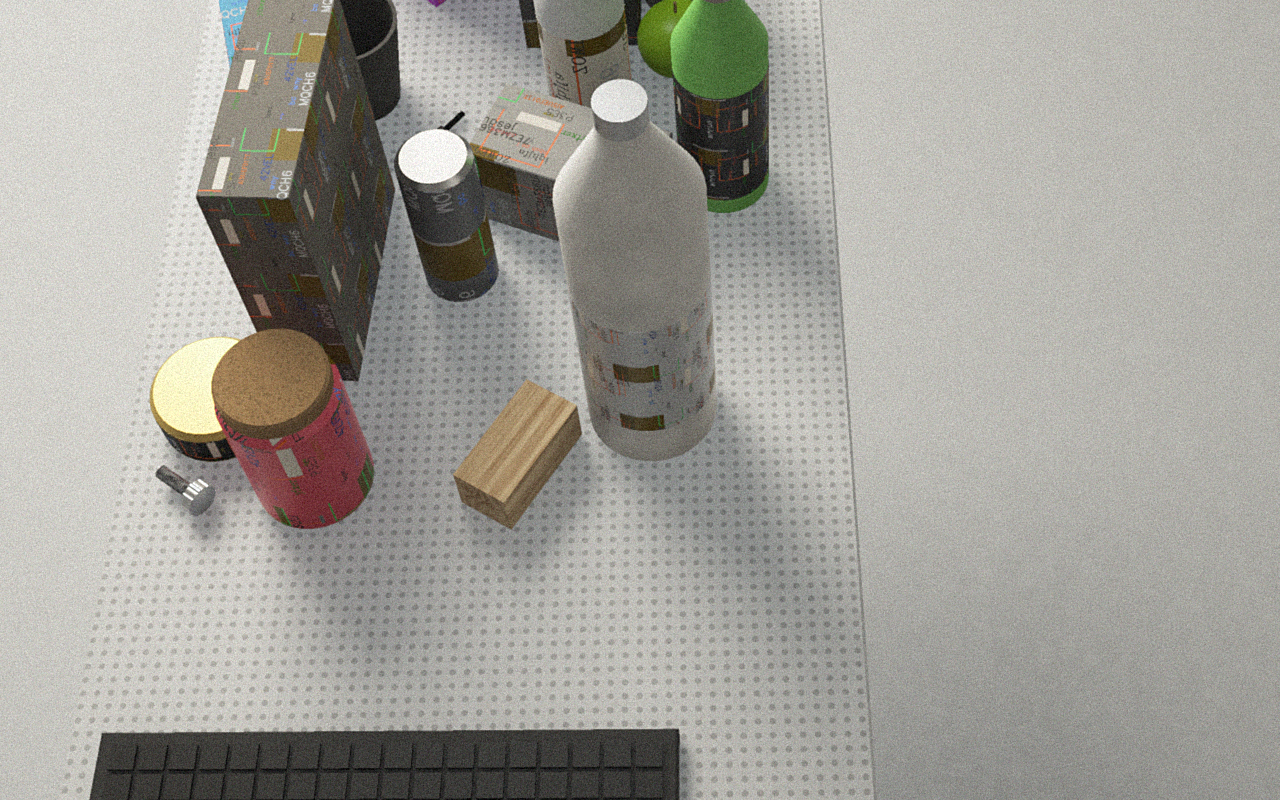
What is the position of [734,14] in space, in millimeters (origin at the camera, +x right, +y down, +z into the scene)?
(61, -251, 1118)

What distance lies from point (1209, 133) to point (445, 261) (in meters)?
1.376

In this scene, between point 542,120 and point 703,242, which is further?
point 542,120

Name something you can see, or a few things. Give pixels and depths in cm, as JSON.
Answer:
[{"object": "can", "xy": [447, 214], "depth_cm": 114.4}, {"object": "jar", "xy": [292, 428], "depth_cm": 104.0}]

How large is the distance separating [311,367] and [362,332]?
0.158m

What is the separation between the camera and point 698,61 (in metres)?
1.136

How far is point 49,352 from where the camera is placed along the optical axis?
2157mm

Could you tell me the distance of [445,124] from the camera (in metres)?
1.324

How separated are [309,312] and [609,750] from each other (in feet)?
1.146

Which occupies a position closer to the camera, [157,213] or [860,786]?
[860,786]

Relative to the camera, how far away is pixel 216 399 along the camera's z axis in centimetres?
104.6

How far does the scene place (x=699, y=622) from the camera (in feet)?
3.579

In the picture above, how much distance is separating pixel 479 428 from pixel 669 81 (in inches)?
13.21

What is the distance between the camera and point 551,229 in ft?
4.090

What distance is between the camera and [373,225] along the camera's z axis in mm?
1230

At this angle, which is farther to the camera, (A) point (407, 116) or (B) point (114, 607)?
(A) point (407, 116)

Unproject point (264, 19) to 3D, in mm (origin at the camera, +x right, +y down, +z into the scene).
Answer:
(-242, -246, 1109)

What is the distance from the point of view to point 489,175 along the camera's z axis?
1222 mm
